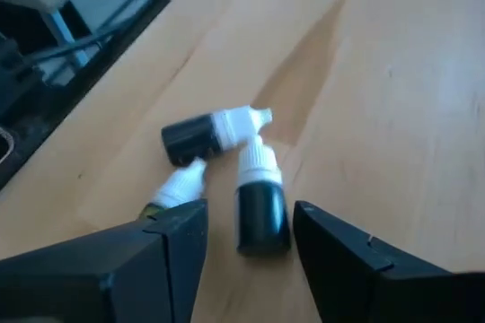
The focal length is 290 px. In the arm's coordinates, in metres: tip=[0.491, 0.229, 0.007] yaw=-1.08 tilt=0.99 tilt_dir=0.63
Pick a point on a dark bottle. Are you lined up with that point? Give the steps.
Dark bottle: pixel (201, 137)
Spot straight below the gripper: (255, 212)
Offset right in the picture: about -0.019 m
Offset up in the picture: about 0.032 m
Picture right, in the arm's axes = (cos(yaw), sin(yaw)) = (cos(-1.08), sin(-1.08)) = (0.471, -0.882)
Picture up, in the arm's axes = (-sin(yaw), cos(yaw)) = (0.882, 0.471)
Move = offset right * picture right + offset up * picture up = -0.019 * (0.471, -0.882) + 0.032 * (0.882, 0.471) = (0.019, 0.032) m
New position = tip + move = (0.491, 0.229) + (0.019, 0.032) = (0.510, 0.261) m
Distance to move = sqrt(0.019^2 + 0.032^2) = 0.037 m
Lined up (within 0.02 m)? 0.037 >= 0.02, so no
